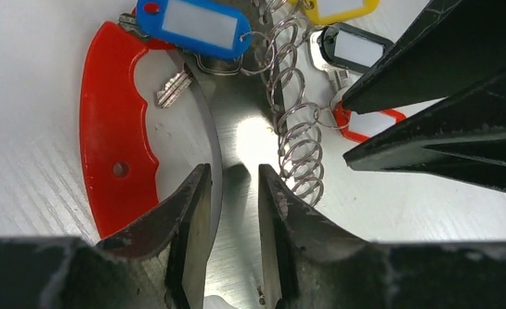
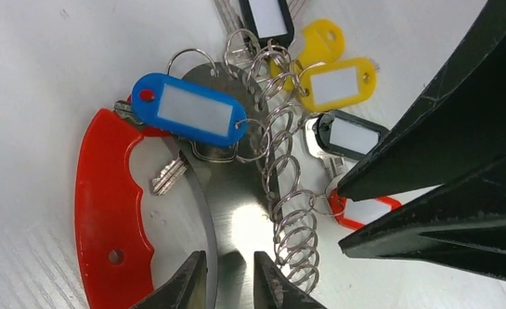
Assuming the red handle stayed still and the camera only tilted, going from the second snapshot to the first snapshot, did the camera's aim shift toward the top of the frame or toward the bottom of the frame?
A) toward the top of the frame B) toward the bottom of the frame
B) toward the bottom of the frame
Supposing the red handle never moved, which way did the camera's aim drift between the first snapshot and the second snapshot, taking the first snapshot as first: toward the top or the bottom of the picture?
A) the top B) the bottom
A) the top
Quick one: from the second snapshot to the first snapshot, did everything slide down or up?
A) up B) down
A) up
